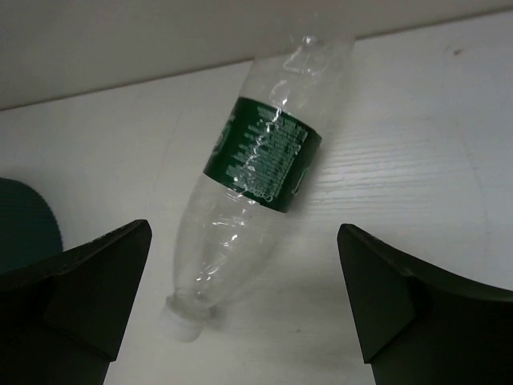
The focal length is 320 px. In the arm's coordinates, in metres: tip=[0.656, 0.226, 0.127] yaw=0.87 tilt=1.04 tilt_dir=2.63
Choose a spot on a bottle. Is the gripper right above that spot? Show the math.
Bottle: at (253, 172)
Spot straight below the gripper: (287, 233)
Offset right in the picture ≈ -0.012 m
Offset up in the picture ≈ 0.039 m
Picture right, in the arm's axes = (cos(yaw), sin(yaw)) = (cos(0.87), sin(0.87)) = (0.645, 0.764)
Picture up, in the arm's axes = (-sin(yaw), cos(yaw)) = (-0.764, 0.645)
Move = offset right × picture right + offset up × picture up = -0.012 × (0.645, 0.764) + 0.039 × (-0.764, 0.645) = (-0.038, 0.016) m
Target = tip + move = (0.656, 0.226) + (-0.038, 0.016) = (0.618, 0.242) m
Distance to move = √((-0.038)² + 0.016²) = 0.041 m
Lined up (within 0.02 m)? 0.041 ≥ 0.02, so no
